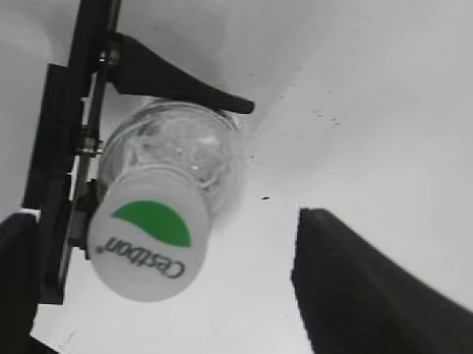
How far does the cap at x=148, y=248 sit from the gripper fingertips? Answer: about 5 millimeters
